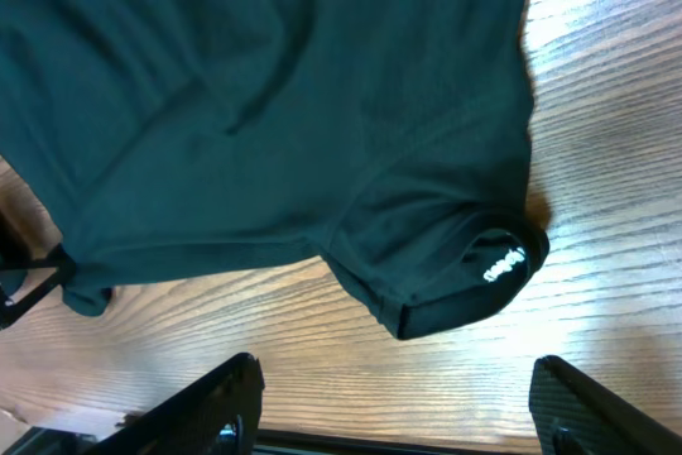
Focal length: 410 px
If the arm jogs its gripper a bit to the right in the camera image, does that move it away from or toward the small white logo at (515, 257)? toward
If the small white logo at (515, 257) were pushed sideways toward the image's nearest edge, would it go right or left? right
